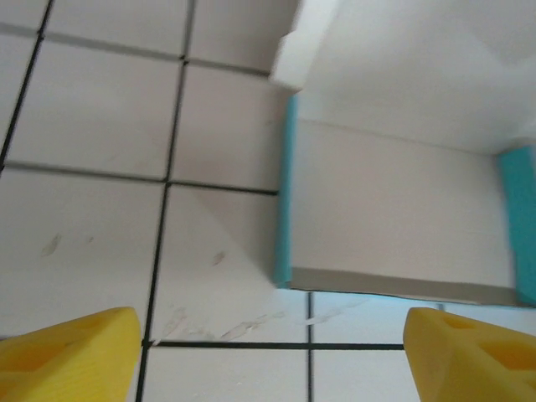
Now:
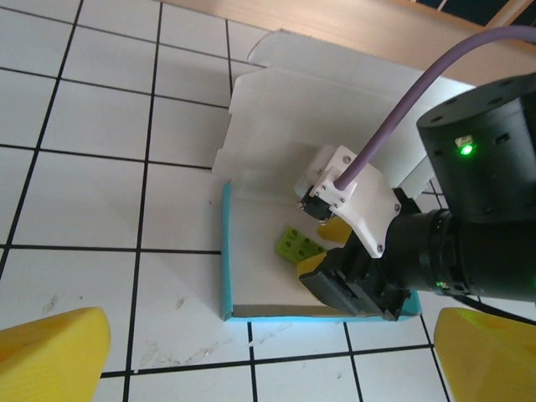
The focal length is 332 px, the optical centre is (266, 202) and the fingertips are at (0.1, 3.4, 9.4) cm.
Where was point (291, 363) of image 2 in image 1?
[361, 353]
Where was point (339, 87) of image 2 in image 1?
out of view
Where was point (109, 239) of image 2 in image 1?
[129, 166]
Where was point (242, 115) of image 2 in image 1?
out of view
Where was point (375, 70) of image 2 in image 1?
out of view
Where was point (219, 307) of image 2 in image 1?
[272, 270]
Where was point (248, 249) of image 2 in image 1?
[317, 192]
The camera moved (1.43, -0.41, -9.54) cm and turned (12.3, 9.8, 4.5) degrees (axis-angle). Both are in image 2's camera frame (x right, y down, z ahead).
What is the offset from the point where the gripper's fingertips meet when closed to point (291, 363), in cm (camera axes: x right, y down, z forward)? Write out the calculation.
Match in image 1: (361, 353)
Lens distortion: small
With the camera's turn undone = (361, 353) rotated by (-12.3, -9.8, -4.5) degrees = (325, 435)
Parallax in y = 435 − 363 = 72 px
Pixels from centre = 435 − 202 = 233 px
Depth = (focal length × move down − pixels from centre × move ahead) / parallax = (332 × (-0.41) − 233 × (-9.54)) / 72 = (-136.12 − (-2222.82)) / 72 = 2086.7 / 72 = 29.0 cm
Right of the camera = (x − centre x) × depth / focal length = (291 − 266) × 29.0 / 332 = 2.2 cm
Down from the camera = (y − centre y) × depth / focal length = (363 − 202) × 29.0 / 332 = 14.1 cm
Offset = (right, down, depth) − fingertips = (2.2, 14.1, 29.0) − (0.1, 3.4, 9.4) = (2.1, 10.7, 19.6) cm
Would the fingertips close on that exact spot? no
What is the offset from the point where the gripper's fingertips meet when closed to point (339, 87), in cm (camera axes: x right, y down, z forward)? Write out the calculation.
Match in image 1: out of view, so can't triangulate
Depth ≈ 26.4 cm
Right of the camera = (x − centre x) × depth / focal length = (339 − 266) × 26.4 / 332 = 5.8 cm
Down from the camera = (y − centre y) × depth / focal length = (87 − 202) × 26.4 / 332 = -9.1 cm
Offset = (right, down, depth) − fingertips = (5.8, -9.1, 26.4) − (0.1, 3.4, 9.4) = (5.7, -12.5, 17.0) cm
Would the fingertips close on that exact spot? no
